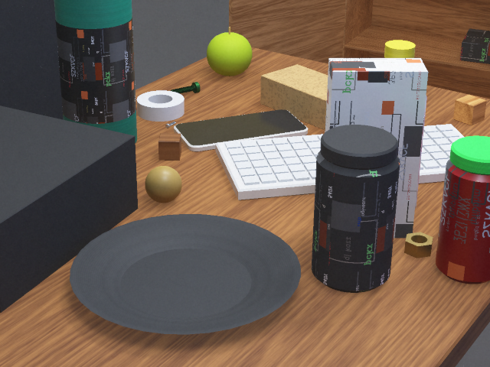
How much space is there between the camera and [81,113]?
3.791 ft

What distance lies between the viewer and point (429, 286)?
3.023 feet

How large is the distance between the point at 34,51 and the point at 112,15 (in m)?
0.552

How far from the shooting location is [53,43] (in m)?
1.660

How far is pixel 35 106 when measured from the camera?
166.1 cm

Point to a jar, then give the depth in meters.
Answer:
(354, 207), 0.864 meters

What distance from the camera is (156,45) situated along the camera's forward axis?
4048mm

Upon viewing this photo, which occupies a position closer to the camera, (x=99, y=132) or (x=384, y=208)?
(x=384, y=208)

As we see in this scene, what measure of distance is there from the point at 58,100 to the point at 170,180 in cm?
71.8

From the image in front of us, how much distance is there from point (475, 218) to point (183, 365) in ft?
0.965

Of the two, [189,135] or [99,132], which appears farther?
[189,135]

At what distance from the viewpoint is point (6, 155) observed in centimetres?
96.8

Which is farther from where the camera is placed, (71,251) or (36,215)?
(71,251)

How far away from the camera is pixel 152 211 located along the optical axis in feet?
3.442

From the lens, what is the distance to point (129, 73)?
3.798ft

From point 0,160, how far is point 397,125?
38.4cm

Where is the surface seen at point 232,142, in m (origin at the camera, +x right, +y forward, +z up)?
(-0.015, 1.171, 0.048)

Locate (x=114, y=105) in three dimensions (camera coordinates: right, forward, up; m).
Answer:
(-0.152, 1.156, 0.092)
